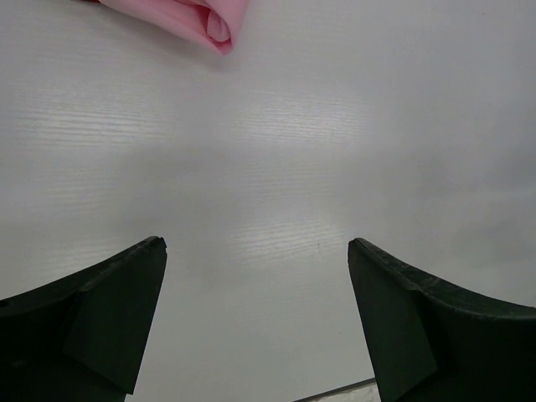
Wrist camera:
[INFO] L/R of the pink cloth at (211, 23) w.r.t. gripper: left
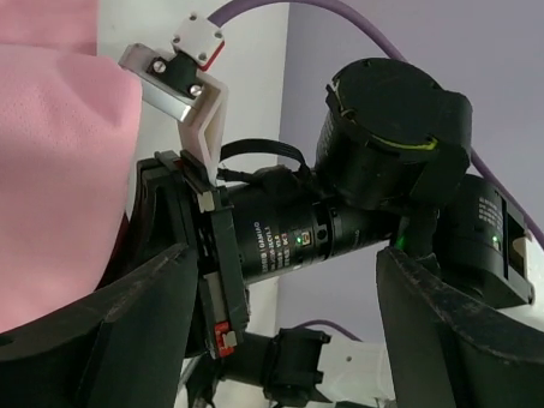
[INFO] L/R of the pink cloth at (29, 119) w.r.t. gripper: left
